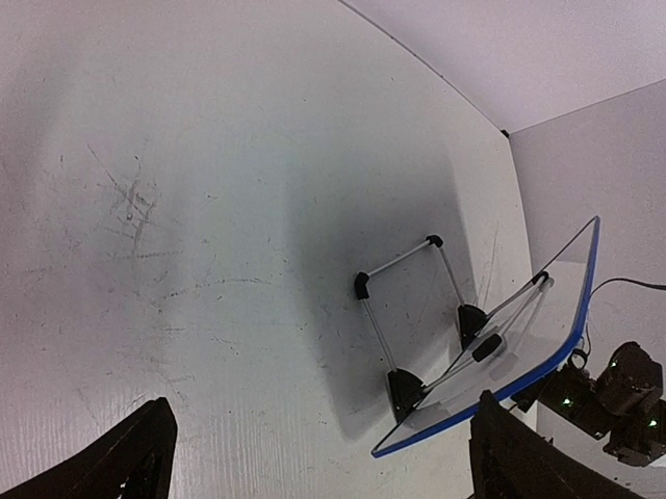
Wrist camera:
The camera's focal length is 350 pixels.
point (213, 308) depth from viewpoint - 0.235 meters
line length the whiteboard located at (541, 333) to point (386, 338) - 0.157 meters
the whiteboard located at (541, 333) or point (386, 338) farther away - Point (386, 338)
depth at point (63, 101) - 0.186 meters
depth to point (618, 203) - 0.578 meters
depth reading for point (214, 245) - 0.246 meters
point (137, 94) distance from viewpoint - 0.224 meters
